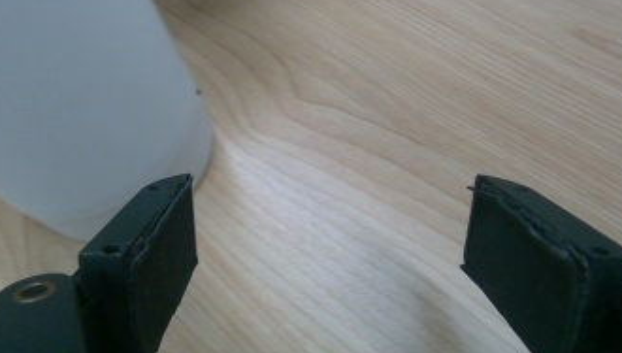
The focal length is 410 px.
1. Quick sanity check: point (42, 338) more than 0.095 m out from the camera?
no
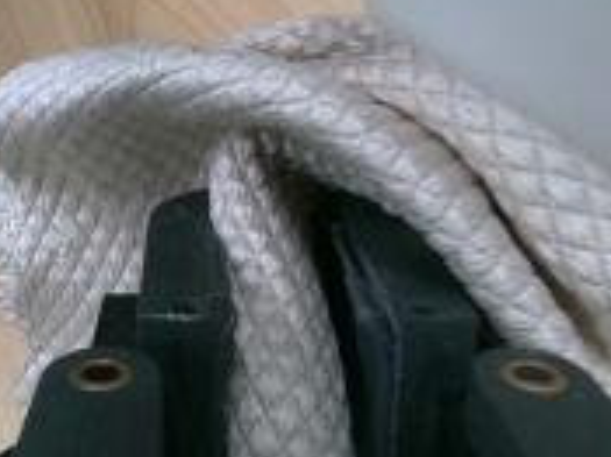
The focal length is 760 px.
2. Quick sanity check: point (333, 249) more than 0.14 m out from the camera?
no
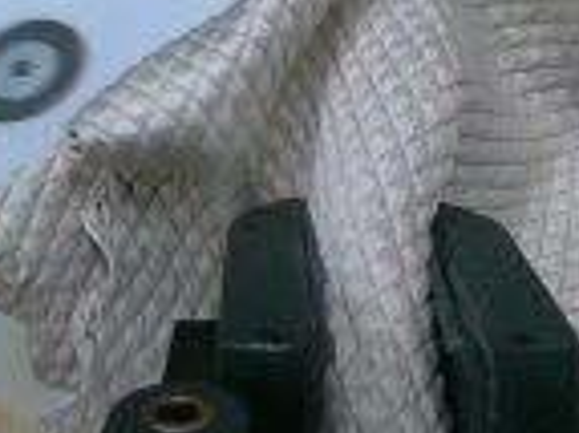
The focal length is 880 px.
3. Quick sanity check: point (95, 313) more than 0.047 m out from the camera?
yes
